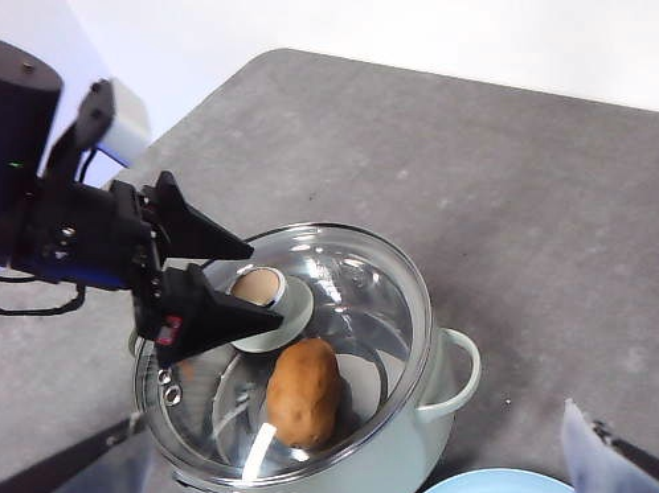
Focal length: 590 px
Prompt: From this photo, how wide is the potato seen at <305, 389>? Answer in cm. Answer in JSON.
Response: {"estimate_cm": 6.0}

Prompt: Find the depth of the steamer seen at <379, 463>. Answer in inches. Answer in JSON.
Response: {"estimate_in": 16.5}

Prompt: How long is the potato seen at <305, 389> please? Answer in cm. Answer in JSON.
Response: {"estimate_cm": 9.1}

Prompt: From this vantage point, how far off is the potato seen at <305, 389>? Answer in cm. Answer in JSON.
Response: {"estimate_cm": 46.6}

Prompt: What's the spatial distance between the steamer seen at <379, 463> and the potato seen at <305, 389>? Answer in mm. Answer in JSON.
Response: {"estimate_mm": 87}

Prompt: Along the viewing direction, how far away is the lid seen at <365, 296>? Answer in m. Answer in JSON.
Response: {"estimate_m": 0.529}

